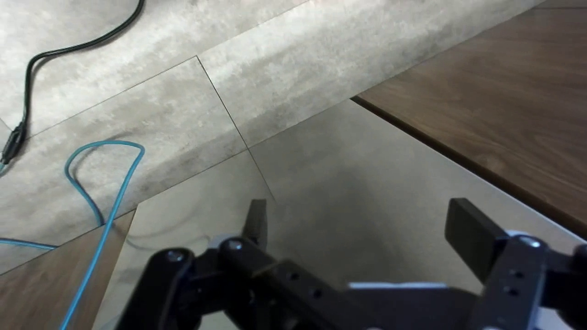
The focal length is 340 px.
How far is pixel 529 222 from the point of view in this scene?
0.35m

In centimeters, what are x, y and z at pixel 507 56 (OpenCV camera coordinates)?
(42.4, -22.2, 67.4)

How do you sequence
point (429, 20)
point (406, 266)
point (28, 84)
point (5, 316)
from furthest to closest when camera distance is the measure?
point (429, 20) > point (28, 84) > point (5, 316) > point (406, 266)

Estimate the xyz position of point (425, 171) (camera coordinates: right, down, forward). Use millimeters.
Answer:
(184, 6, 478)

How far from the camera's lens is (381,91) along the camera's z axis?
76.6 cm

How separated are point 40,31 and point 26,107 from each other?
17.1 centimetres

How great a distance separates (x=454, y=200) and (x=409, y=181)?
0.33 metres

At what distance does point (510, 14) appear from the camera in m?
0.91

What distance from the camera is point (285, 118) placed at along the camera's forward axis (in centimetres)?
86.9

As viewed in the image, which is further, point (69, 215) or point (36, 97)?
point (69, 215)

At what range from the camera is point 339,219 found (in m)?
0.47

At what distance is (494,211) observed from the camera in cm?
37.7

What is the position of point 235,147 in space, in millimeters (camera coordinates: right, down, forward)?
(-157, -53, 875)

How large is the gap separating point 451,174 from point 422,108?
0.21 metres

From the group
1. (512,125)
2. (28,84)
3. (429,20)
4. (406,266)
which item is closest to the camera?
(406,266)

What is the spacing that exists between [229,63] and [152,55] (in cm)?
16.8

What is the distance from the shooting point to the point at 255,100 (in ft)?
2.73

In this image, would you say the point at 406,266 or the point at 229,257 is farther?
the point at 406,266

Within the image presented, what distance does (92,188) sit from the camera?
2.816ft

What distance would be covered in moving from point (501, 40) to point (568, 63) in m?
0.22

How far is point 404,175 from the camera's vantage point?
0.49 meters

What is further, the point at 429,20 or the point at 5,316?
the point at 429,20

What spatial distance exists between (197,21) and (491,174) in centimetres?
64.6
